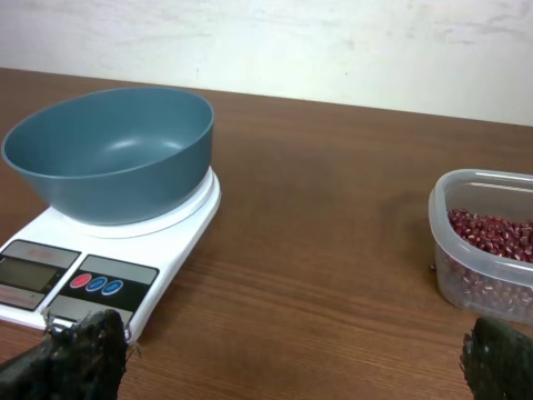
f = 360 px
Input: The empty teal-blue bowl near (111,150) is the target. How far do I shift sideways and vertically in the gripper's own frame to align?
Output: 20.2 cm left, 4.0 cm down.
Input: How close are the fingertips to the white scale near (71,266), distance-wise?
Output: About 27.1 cm.
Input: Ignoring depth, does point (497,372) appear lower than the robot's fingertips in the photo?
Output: Yes.
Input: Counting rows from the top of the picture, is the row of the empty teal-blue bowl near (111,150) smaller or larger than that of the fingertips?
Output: Smaller.
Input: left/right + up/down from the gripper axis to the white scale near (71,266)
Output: 18.7 cm left, 9.9 cm down.
